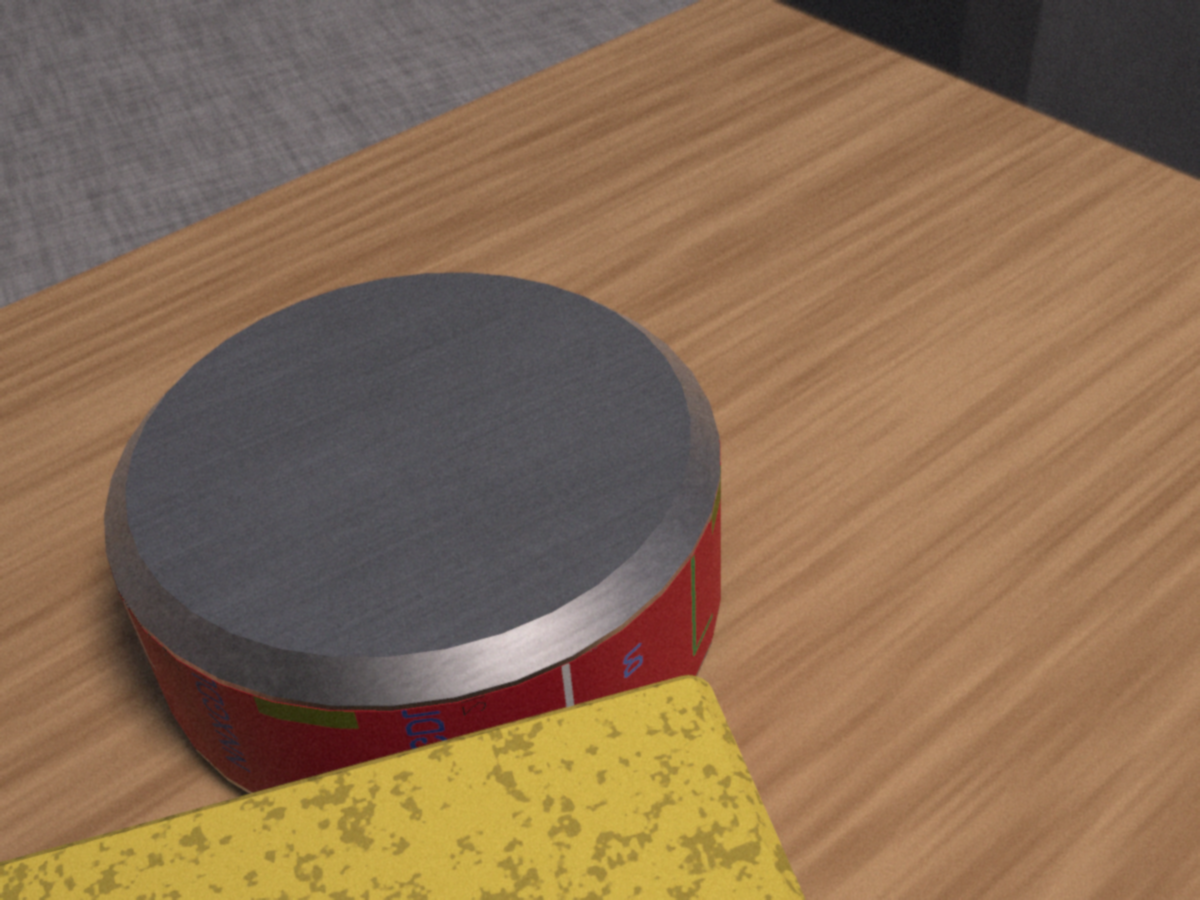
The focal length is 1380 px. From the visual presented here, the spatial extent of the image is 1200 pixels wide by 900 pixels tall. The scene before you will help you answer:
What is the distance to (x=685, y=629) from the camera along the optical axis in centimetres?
18.3

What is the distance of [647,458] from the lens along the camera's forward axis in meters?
0.183

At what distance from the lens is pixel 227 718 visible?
0.171 metres

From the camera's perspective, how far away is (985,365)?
24.7 cm

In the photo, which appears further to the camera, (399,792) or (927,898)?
(927,898)

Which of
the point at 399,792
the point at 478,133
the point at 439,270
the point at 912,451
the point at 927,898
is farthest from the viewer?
the point at 478,133

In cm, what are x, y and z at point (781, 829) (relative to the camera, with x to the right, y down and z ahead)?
(2.4, 5.0, 18.0)

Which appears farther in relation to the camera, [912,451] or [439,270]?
[439,270]

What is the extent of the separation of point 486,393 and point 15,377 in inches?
4.55

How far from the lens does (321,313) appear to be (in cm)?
21.1

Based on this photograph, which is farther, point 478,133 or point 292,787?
point 478,133

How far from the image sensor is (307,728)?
0.542 feet

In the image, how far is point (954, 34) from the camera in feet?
7.136

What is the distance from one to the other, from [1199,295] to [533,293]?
13.1 centimetres

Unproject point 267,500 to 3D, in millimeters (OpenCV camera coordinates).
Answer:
(-44, 7, 181)

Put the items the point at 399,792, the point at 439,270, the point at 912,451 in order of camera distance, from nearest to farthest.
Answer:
the point at 399,792 → the point at 912,451 → the point at 439,270

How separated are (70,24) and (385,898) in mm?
311

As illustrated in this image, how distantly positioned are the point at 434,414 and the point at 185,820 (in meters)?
0.066

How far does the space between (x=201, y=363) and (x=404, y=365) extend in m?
0.031

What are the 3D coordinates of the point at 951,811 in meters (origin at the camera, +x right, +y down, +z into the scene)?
(0.046, 0.048, 0.181)

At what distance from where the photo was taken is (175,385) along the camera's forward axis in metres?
0.200

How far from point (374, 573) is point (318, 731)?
20mm

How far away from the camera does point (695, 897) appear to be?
138mm
